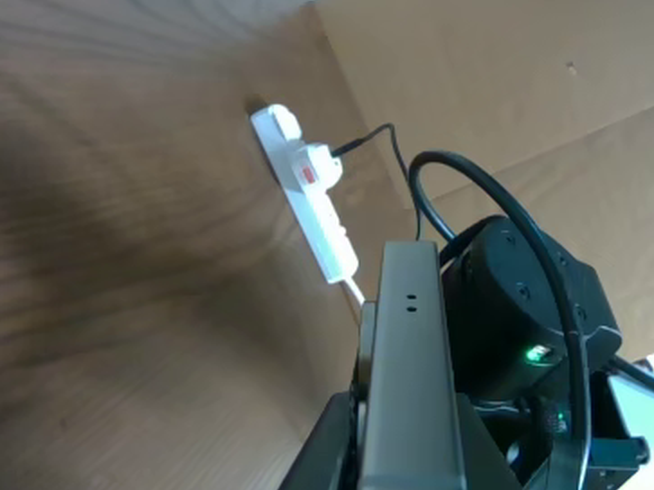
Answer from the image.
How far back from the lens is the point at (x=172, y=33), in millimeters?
Looks like 572 mm.

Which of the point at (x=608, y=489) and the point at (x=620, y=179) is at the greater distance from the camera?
The point at (x=620, y=179), by depth.

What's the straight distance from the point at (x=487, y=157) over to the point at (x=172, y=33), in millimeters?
~585 mm

